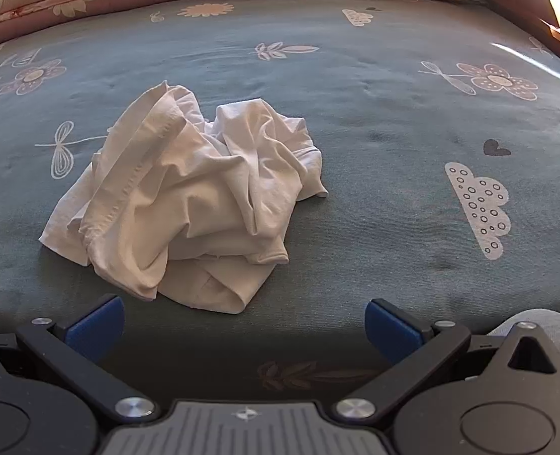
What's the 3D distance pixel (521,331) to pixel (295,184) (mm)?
About 272 millimeters apart.

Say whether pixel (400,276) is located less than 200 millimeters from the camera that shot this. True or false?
false

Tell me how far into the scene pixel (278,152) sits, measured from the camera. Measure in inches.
The depth is 14 inches.

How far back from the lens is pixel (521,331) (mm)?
I'd say 81 millimeters.

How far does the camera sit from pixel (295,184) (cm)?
34 centimeters, roughly.

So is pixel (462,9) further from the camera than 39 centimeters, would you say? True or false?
true

